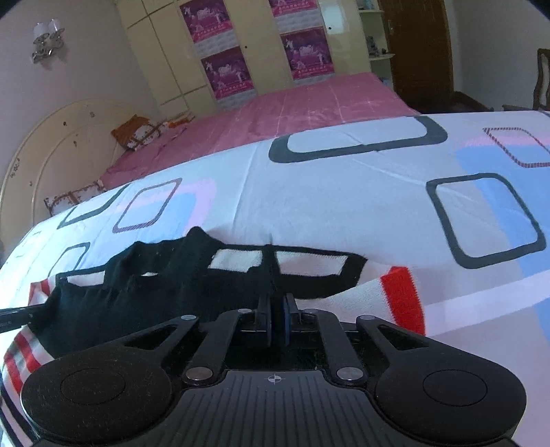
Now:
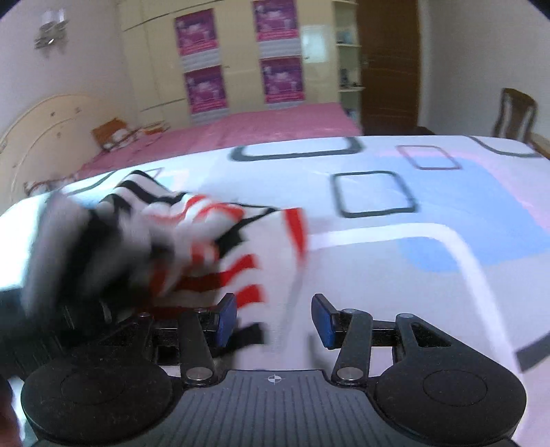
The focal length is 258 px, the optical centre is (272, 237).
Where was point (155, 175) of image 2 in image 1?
[173, 192]
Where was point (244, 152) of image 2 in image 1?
[288, 147]
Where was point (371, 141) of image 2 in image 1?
[448, 122]
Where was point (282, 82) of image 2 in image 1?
[307, 56]
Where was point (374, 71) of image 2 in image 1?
[401, 36]
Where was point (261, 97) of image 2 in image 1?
[288, 74]
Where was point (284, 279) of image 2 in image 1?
hidden
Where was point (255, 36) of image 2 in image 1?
[272, 12]
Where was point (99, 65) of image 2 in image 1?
[108, 65]
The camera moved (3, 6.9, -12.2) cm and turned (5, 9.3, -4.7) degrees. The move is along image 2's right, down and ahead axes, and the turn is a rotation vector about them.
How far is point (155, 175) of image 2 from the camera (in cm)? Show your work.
In image 1: (173, 192)
Lens distortion: too large to triangulate
Depth by eye ≈ 45.8 cm
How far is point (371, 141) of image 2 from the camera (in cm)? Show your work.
In image 1: (448, 122)
Lens distortion: too large to triangulate
Depth by eye ≈ 45.9 cm
